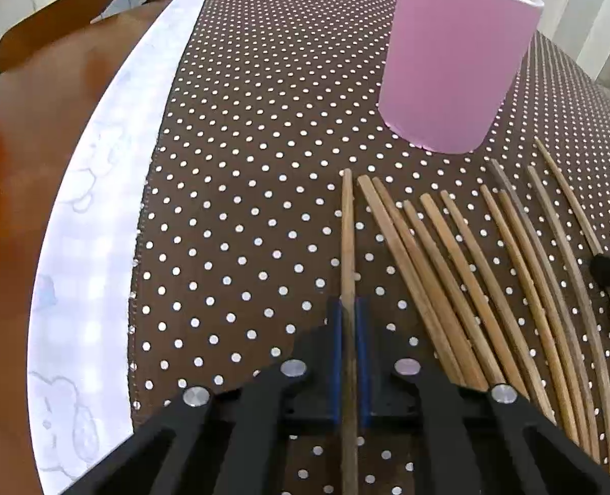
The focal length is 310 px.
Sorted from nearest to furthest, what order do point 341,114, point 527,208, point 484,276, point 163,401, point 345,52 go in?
point 163,401 < point 484,276 < point 527,208 < point 341,114 < point 345,52

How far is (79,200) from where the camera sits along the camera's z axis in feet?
0.511

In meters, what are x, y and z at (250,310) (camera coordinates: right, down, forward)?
(-0.023, 0.026, 0.127)

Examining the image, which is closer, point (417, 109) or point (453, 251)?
point (453, 251)

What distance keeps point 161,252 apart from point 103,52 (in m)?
0.319

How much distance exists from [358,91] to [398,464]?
0.221 metres

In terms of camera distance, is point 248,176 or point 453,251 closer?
point 453,251

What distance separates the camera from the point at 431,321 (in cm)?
12.0

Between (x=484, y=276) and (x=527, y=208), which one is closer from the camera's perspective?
(x=484, y=276)

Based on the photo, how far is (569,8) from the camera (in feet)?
4.428

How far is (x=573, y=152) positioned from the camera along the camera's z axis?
7.03 inches

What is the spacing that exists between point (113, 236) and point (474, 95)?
0.211 metres

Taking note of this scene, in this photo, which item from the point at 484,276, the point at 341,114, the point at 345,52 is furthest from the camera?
the point at 345,52

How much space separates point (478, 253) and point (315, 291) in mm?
81

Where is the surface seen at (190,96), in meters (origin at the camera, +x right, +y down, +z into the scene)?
(-0.088, -0.108, 0.200)

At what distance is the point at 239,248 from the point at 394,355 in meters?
0.086

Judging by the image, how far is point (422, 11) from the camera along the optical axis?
0.385 feet

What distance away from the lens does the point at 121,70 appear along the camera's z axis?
0.232 meters

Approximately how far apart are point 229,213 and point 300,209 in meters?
0.035

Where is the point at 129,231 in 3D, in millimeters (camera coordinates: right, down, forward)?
(-93, -7, 145)

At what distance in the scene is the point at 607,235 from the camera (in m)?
0.139

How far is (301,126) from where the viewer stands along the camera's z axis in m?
0.180

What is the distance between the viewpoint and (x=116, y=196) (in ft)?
0.512
